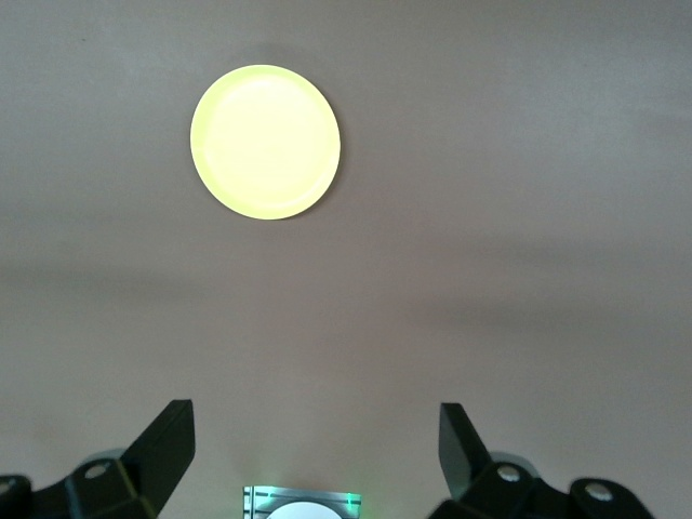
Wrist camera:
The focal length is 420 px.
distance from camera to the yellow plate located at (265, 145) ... 52.7 cm.
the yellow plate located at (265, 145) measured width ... 18.6 cm.
